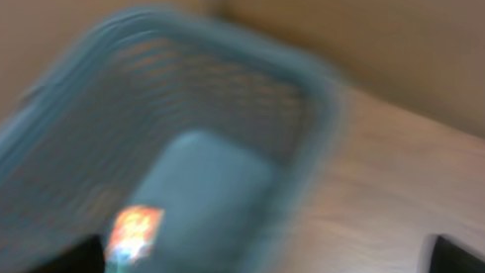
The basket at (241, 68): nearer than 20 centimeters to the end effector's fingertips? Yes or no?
no
